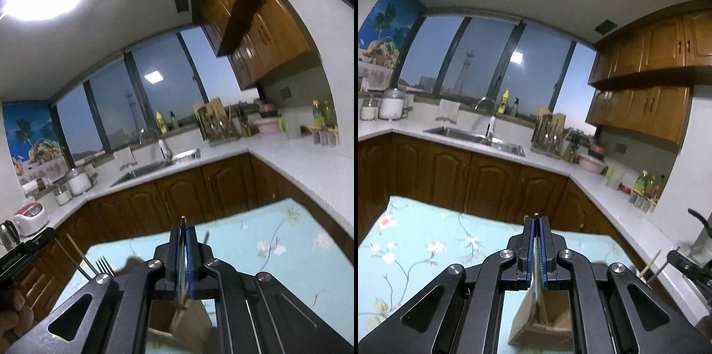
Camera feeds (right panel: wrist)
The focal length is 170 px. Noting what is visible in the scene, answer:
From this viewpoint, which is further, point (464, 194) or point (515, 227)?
point (464, 194)

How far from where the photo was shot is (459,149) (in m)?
1.044

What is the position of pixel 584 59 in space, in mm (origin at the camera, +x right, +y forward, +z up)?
(585, 1575, 1402)

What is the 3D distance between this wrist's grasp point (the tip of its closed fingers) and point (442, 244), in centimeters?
31.5

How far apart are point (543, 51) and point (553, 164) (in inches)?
52.50

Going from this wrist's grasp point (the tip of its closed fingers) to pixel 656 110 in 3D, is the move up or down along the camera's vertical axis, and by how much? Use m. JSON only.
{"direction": "up", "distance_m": 0.456}

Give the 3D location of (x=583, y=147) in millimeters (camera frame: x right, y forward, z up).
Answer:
(498, 1682, 307)

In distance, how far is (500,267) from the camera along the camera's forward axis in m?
0.069

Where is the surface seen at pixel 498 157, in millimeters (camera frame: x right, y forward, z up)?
(-246, 1111, 133)

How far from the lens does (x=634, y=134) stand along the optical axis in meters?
1.078

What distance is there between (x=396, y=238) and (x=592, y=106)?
6.208 ft

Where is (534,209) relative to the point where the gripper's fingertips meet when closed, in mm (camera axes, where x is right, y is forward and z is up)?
(-5, 1162, -218)

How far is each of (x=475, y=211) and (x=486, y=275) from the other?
4.116ft

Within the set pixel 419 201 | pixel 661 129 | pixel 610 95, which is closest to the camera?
pixel 661 129

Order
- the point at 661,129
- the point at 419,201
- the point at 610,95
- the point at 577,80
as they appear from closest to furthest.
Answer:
the point at 661,129, the point at 419,201, the point at 610,95, the point at 577,80

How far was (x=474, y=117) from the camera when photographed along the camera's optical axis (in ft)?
4.868

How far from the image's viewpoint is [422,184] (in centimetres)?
107.0

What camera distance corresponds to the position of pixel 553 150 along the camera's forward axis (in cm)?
155.0

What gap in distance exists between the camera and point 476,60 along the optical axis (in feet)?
4.674

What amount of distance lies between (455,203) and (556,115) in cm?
118.5

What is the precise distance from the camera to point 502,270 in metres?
0.070

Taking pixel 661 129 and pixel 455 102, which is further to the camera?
pixel 455 102

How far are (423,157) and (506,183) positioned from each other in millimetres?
651

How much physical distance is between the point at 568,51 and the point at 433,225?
6.870ft

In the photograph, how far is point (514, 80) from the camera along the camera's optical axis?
62.19 inches

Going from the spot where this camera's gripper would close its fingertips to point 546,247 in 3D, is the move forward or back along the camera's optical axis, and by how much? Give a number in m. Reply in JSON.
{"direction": "back", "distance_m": 0.046}
